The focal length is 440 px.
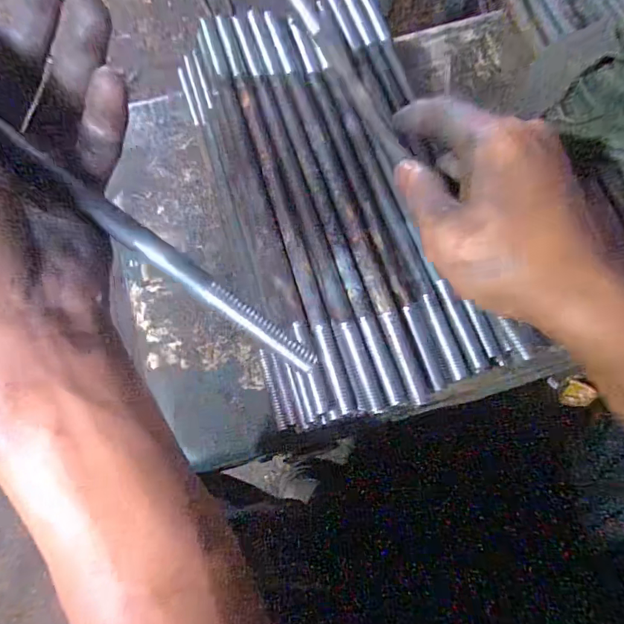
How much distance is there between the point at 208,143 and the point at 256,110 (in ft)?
0.17

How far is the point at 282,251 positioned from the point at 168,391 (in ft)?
0.42

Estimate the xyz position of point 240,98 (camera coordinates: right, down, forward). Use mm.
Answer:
(-51, -150, 321)

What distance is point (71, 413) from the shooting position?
155mm

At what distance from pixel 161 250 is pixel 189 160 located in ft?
0.72

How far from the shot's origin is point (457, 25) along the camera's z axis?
0.41 metres

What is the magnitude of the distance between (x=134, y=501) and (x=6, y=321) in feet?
0.28

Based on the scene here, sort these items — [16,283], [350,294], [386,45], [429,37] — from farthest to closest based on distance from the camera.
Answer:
[429,37] > [386,45] > [350,294] > [16,283]

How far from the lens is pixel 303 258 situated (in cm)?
28.4

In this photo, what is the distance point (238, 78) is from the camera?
326 mm

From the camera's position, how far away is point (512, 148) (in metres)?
0.20

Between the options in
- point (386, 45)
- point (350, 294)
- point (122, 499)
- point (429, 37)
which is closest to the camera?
point (122, 499)

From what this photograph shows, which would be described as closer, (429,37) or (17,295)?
(17,295)

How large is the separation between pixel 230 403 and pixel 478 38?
1.247 feet

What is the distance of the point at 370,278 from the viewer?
0.916 feet

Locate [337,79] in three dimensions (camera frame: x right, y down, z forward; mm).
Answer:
(18, -172, 343)

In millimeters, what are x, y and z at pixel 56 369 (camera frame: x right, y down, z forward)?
(-91, 21, 152)

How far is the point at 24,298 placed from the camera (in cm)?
14.4

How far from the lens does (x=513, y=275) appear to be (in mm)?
204

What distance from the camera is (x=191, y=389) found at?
1.003 feet

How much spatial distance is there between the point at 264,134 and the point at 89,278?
190 mm

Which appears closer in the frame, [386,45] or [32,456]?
[32,456]

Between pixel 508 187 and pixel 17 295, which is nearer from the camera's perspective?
pixel 17 295
